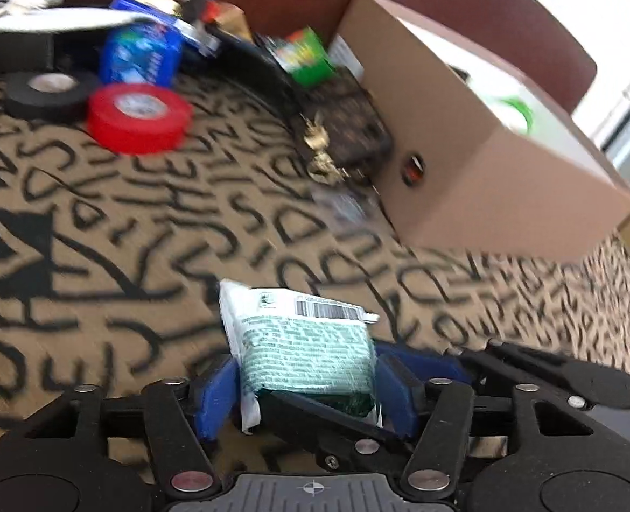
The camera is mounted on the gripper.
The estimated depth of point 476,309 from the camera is 27.3 cm.
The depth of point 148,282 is 17.8 cm.
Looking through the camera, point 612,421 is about 10.3 cm away.
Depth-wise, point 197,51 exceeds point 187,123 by 5.1 cm.
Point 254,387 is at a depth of 12.6 cm.
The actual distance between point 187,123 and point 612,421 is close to 29.1 cm.
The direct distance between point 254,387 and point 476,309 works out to 20.0 cm.
